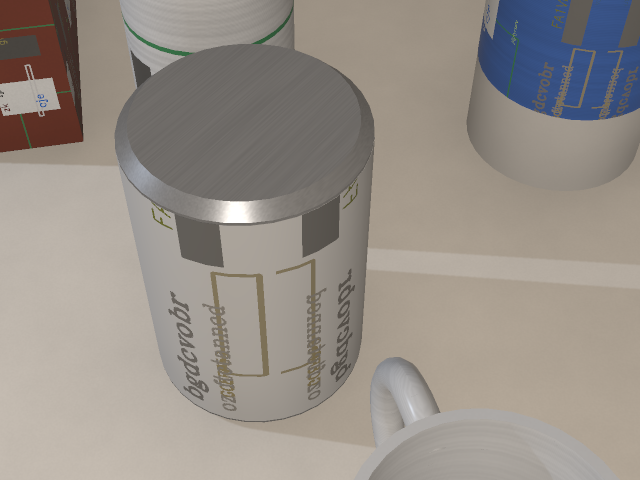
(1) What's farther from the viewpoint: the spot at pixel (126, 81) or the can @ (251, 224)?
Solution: the spot at pixel (126, 81)
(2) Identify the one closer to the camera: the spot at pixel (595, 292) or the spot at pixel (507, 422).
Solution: the spot at pixel (507, 422)
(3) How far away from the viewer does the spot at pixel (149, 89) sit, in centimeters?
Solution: 27.5 cm
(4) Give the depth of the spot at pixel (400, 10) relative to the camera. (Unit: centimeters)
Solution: 48.5 cm
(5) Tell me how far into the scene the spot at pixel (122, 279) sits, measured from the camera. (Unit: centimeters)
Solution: 37.0 cm
